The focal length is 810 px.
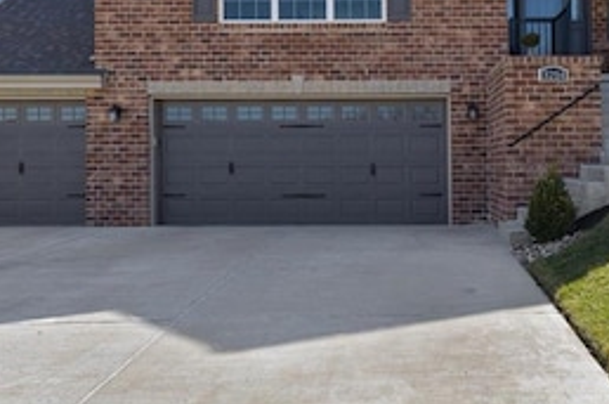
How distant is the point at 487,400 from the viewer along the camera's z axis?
4865 mm

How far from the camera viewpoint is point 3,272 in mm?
10096

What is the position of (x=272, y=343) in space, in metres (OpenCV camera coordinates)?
(-0.22, 1.06, 6.33)

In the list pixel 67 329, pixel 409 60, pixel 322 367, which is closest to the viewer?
pixel 322 367

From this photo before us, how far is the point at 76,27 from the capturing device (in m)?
16.4

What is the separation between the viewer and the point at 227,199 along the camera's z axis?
1470cm

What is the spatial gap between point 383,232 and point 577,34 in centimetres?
661

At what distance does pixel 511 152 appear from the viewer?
1177cm

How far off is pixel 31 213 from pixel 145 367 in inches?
405

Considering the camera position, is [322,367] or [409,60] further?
[409,60]

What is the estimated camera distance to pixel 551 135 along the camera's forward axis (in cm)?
1153

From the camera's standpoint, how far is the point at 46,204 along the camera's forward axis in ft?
50.5

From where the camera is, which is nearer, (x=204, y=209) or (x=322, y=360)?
(x=322, y=360)

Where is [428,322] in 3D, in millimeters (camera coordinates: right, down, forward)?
(1032, 986, 6738)

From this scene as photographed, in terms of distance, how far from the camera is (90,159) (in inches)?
584

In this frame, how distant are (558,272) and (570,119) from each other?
3.96 metres

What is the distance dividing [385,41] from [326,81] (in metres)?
1.24

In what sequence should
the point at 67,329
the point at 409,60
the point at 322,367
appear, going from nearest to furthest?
the point at 322,367 → the point at 67,329 → the point at 409,60

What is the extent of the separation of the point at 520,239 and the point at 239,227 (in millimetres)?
5110

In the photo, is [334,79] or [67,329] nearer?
[67,329]

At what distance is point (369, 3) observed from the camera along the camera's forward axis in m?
14.1

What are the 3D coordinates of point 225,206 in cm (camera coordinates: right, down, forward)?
(-135, 6, 1469)

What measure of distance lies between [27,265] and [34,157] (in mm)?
5296
